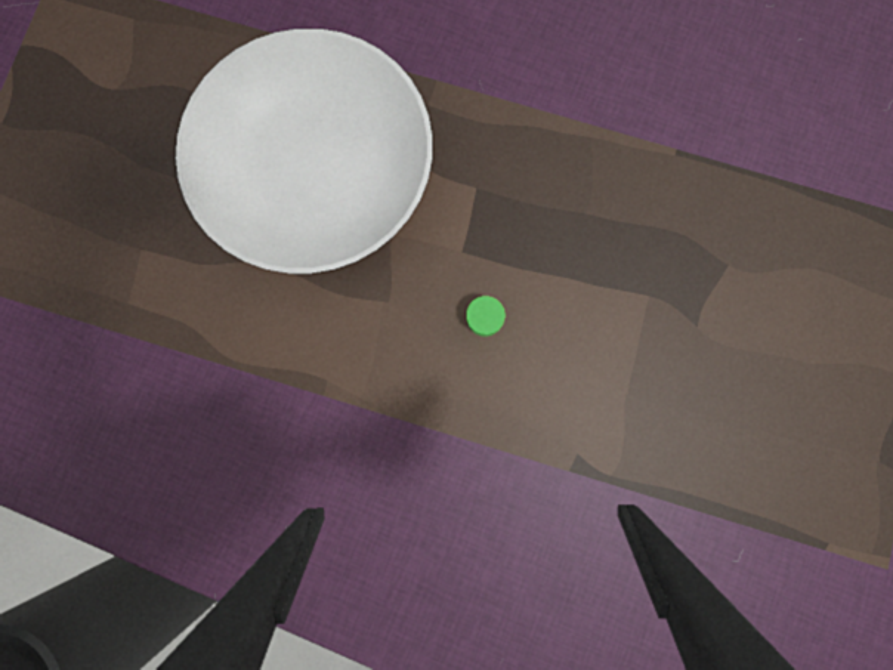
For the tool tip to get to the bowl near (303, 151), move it 116 mm left, 104 mm up and 251 mm forward.
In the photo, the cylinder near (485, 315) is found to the right of the gripper.
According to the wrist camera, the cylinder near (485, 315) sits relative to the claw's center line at 3 mm up.
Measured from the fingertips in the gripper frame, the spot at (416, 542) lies 35 mm left, 139 mm down and 143 mm forward.
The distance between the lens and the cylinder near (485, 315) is 338 mm.
